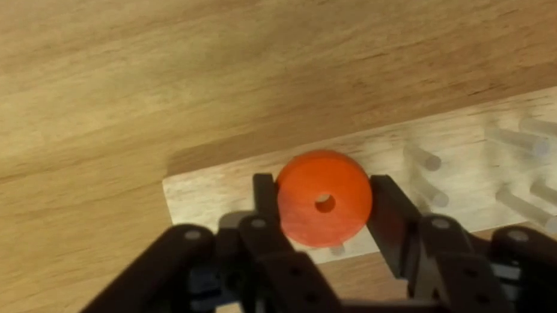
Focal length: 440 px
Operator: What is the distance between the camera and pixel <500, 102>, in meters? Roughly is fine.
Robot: Roughly 0.19 m
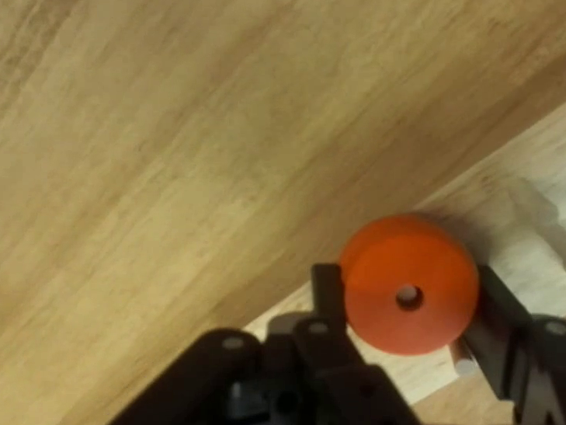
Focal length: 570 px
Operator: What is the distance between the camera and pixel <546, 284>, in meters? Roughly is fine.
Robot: Roughly 0.17 m
